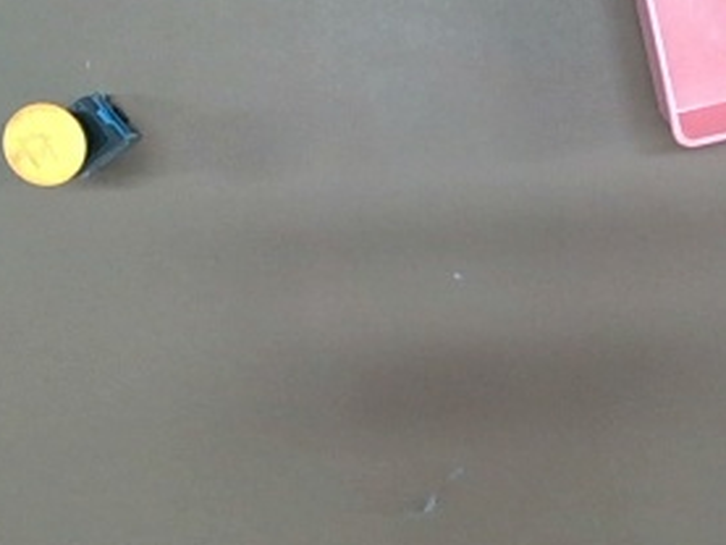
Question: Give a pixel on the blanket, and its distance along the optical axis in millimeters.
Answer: The camera can't see the blanket from here.

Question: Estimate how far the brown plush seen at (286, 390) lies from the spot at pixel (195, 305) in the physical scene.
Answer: There isn't a brown plush in this view.

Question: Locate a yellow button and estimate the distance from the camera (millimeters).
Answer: (56, 142), 482 mm

